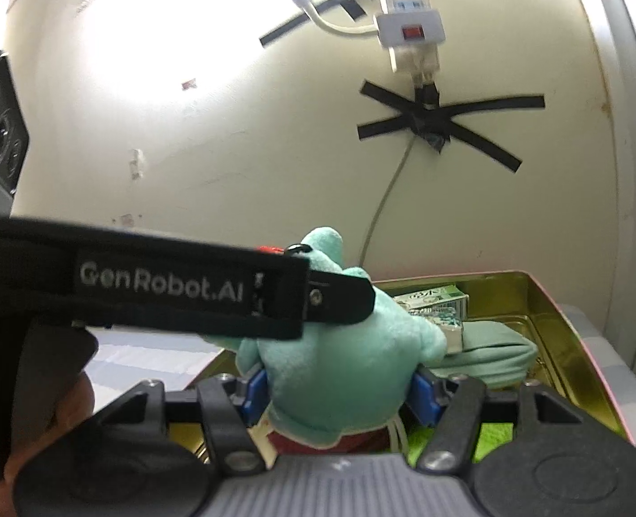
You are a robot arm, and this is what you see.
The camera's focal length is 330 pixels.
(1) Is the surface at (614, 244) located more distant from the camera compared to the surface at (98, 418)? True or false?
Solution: true
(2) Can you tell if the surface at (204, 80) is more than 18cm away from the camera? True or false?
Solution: true
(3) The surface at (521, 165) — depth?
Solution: about 33.4cm
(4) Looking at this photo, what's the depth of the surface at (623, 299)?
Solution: about 31.4cm
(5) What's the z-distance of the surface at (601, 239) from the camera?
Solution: about 32.8cm
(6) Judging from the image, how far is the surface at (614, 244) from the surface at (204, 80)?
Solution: about 58.3cm
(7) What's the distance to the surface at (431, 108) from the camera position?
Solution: about 33.5cm
